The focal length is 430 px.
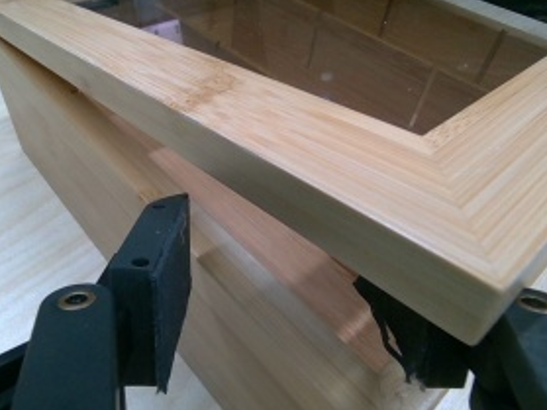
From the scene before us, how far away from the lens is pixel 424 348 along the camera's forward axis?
0.08 metres

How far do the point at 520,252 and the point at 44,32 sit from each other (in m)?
0.14

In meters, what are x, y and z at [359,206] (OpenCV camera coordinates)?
(0.013, 0.000, 0.068)

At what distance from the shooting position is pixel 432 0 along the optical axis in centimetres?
25.5

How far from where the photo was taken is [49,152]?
18.7cm

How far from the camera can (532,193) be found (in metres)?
0.07

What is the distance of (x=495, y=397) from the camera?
2.76 inches

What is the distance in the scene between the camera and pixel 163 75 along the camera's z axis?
10.0cm

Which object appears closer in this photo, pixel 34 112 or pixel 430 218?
pixel 430 218

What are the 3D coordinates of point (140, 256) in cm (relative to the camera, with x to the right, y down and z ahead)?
(-2.4, 0.9, 7.4)

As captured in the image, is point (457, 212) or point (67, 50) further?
point (67, 50)

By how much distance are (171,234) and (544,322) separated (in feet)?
0.21

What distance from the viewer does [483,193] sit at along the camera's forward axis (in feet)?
0.24

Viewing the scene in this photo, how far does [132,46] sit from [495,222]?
4.08 inches

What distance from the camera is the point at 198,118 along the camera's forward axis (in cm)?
8.6

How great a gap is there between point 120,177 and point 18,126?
5.49 inches

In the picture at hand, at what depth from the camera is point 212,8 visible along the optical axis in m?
0.25

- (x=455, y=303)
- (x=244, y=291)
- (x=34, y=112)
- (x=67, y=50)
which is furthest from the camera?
(x=34, y=112)

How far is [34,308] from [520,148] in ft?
0.59

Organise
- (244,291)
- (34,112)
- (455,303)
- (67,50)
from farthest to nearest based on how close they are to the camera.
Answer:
1. (34,112)
2. (67,50)
3. (244,291)
4. (455,303)

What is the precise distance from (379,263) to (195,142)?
45mm

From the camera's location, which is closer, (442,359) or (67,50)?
(442,359)

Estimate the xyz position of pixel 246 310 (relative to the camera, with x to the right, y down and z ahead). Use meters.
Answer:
(-0.006, 0.022, 0.090)
